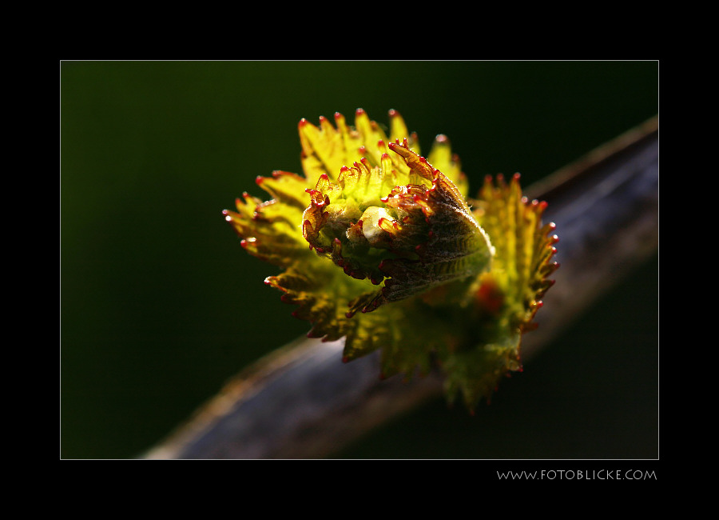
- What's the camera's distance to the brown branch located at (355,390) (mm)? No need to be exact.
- 88 mm
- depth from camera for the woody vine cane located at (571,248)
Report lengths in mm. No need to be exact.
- 81 mm
